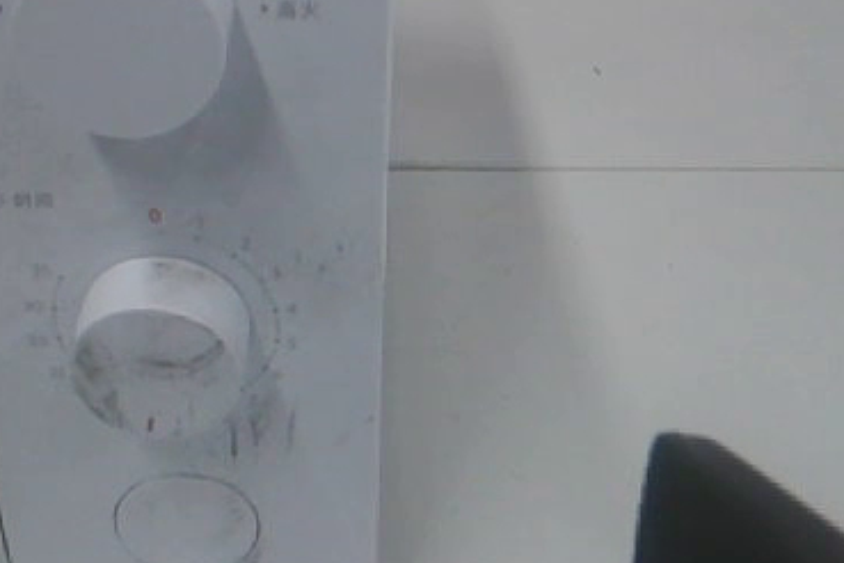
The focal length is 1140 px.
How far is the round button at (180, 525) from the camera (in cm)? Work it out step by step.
Physical size ≈ 3.5 cm
Opposite edges: (115, 525), (257, 525)
Size in pixels = 257 - 115 = 142 px
Depth = focal length * physical size / size in pixels = 1140 * 3.5 / 142 = 28.1 cm
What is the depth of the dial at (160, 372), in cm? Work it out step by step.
Physical size ≈ 3.9 cm
Opposite edges: (156, 439), (169, 258)
Size in pixels = sqrt((169 - 156)^2 + (439 - 258)^2) = 181 px
Depth = focal length * physical size / size in pixels = 1140 * 3.9 / 181 = 24.6 cm
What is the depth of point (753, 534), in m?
0.10
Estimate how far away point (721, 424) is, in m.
0.38
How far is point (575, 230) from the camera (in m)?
0.48
